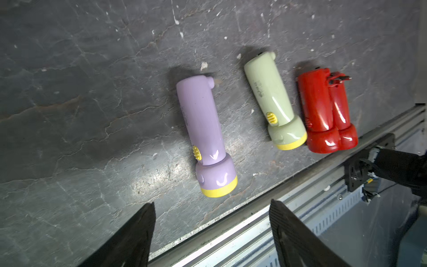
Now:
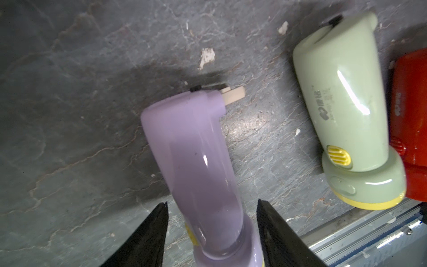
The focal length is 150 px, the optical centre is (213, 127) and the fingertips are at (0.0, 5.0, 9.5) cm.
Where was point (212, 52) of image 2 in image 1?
[206, 64]
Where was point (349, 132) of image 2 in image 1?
[272, 102]
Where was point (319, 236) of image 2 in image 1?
[278, 195]
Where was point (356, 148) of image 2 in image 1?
[277, 111]
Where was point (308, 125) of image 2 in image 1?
[258, 107]
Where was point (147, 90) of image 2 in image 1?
[175, 78]
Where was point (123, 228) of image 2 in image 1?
[150, 163]
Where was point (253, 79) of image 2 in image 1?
[226, 79]
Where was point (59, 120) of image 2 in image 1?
[131, 89]
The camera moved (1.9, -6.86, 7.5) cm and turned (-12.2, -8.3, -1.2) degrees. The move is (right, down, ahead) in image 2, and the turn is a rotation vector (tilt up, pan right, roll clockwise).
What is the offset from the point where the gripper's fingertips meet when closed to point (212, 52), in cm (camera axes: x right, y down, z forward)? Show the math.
Same point in image 1: (206, 64)
Lens distortion: small
Corrected for the turn = (206, 64) rotated by (12.2, 8.3, 1.2) degrees = (230, 22)
Shift in y = 22 - 52 = -30 px
Pixels from centre = 22 - 127 = -105 px
Depth = (focal length · move down - pixels from centre · move ahead) / shift = (150 · (-6.86) - (-105) · 7.5) / (-30) = (-1029 - (-787.5)) / (-30) = -241.5 / (-30) = 8.1 cm
Right of the camera ≈ -0.1 cm
Down from the camera ≈ -3.8 cm
Offset = (right, down, depth) - fingertips = (-0.1, -3.8, 8.1) - (0.0, 5.0, 9.5) = (-0.1, -8.8, -1.4) cm
Between the fingers? no
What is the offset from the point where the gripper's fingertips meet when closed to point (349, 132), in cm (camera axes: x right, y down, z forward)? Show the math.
Same point in image 1: (272, 102)
Lens distortion: small
Corrected for the turn = (272, 102) rotated by (12.2, 8.3, 1.2) degrees = (305, 66)
Shift in y = 66 - 132 = -66 px
Pixels from centre = 66 - 127 = -61 px
Depth = (focal length · move down - pixels from centre · move ahead) / shift = (150 · (-6.86) - (-61) · 7.5) / (-66) = (-1029 - (-457.5)) / (-66) = -571.5 / (-66) = 8.7 cm
Right of the camera = (x - centre x) · depth / focal length = (349 - 213) · 8.7 / 150 = 7.9 cm
Down from the camera = (y - centre y) · depth / focal length = (132 - 127) · 8.7 / 150 = 0.3 cm
Offset = (right, down, depth) - fingertips = (7.9, 0.3, 8.7) - (0.0, 5.0, 9.5) = (7.9, -4.7, -0.8) cm
Between the fingers? no
